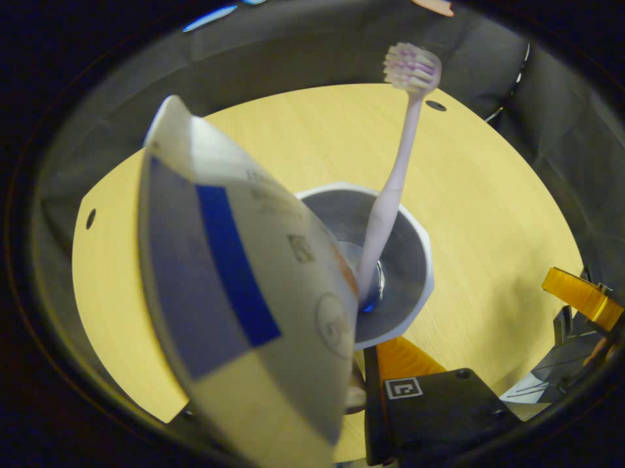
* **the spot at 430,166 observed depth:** 0.271 m
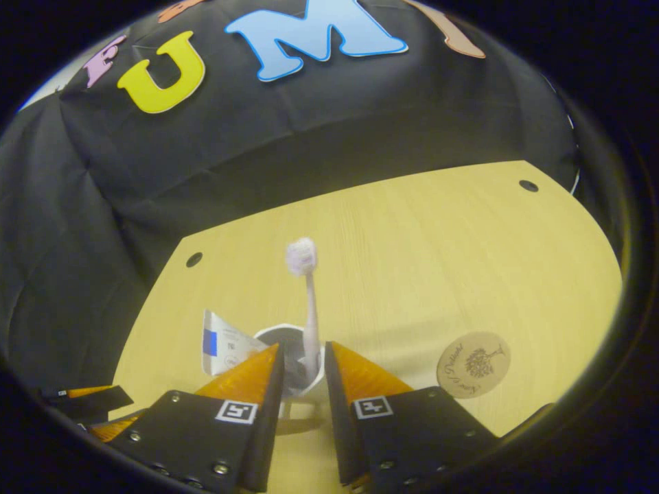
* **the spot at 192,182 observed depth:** 0.564 m
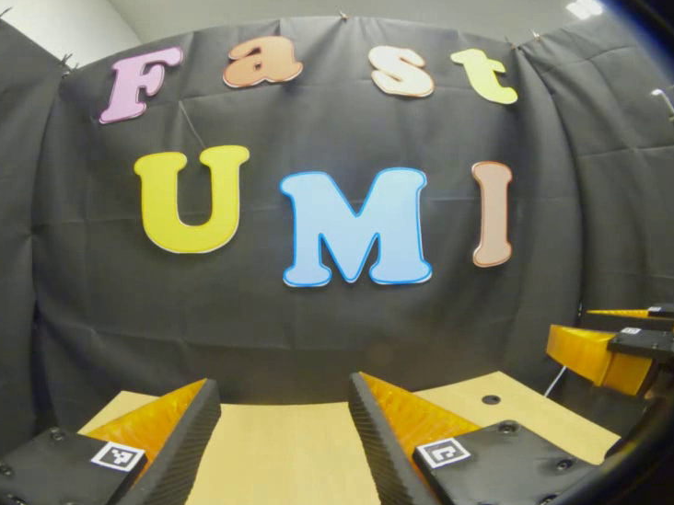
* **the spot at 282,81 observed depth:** 0.812 m
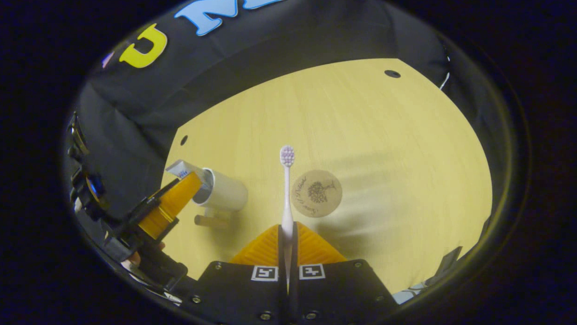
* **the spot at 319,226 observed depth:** 0.243 m
